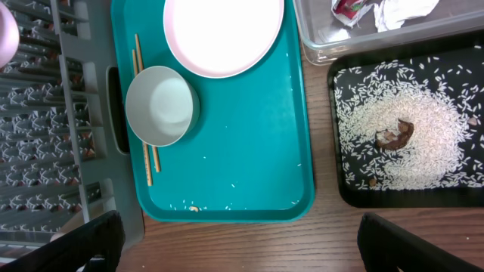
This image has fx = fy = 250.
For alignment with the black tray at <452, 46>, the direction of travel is right.
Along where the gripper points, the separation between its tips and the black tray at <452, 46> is 23 centimeters.
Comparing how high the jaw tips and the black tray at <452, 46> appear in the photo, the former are lower.
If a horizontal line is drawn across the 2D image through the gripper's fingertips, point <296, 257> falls below it.
